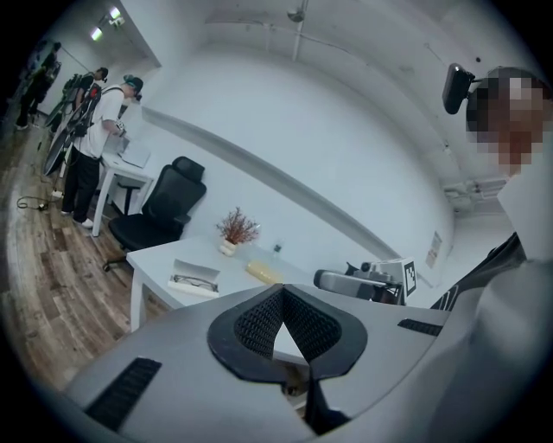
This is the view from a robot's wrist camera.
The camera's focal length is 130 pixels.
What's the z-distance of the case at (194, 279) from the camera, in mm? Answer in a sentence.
The distance from the camera to the case at (194, 279) is 353 millimetres.

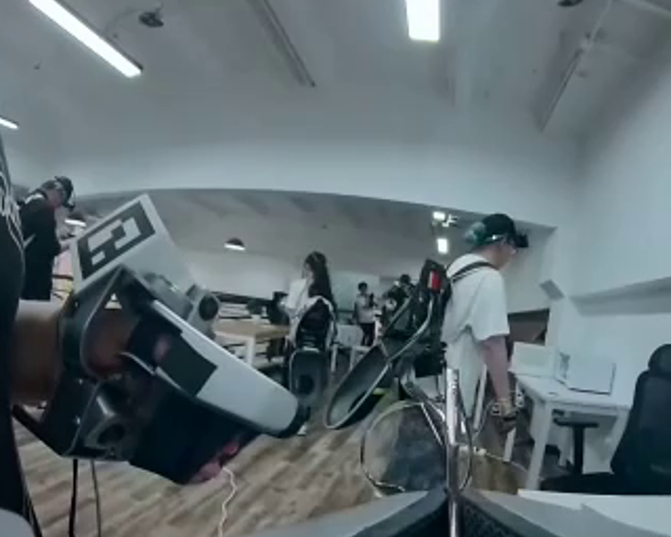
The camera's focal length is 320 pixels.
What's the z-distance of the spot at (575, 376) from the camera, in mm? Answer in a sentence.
The distance from the camera to the spot at (575, 376) is 1518 millimetres.

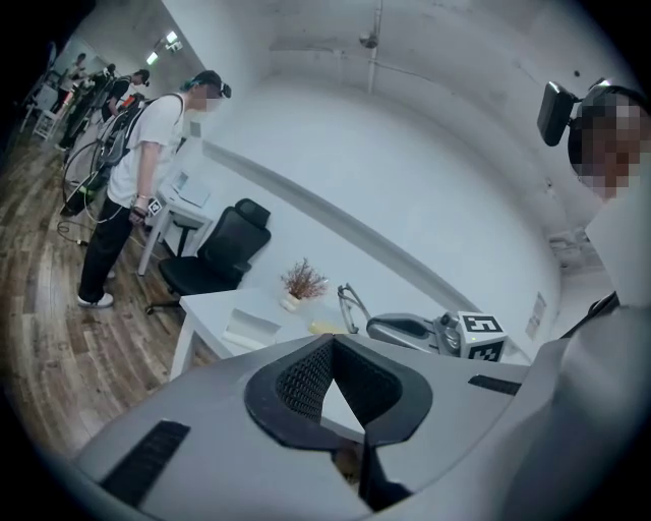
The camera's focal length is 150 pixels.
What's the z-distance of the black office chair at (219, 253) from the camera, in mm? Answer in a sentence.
The distance from the camera to the black office chair at (219, 253) is 1171 millimetres.

